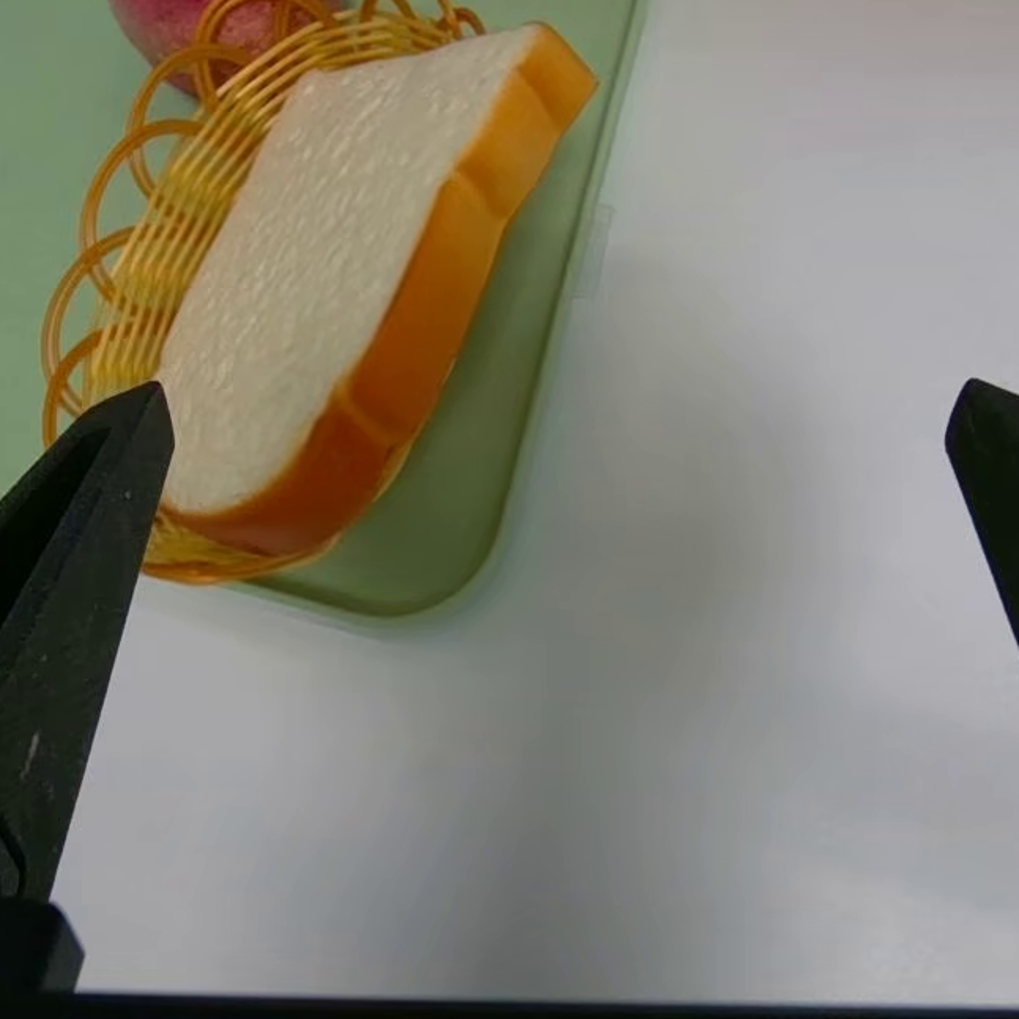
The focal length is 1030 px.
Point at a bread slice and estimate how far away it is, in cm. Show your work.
Location: (323, 315)
Edge pixels: (214, 539), (466, 39)
Apparent span = √((466 - 214)² + (539 - 39)²) = 560 px
Actual span ≈ 13.0 cm
Depth = focal length · actual span / apparent span = 1030 · 13.0 / 560 = 23.9 cm
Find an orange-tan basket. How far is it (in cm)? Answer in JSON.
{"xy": [134, 265], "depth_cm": 29.3}
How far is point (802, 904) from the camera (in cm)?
25.0
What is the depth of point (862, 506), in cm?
27.0
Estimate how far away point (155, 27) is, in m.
0.302
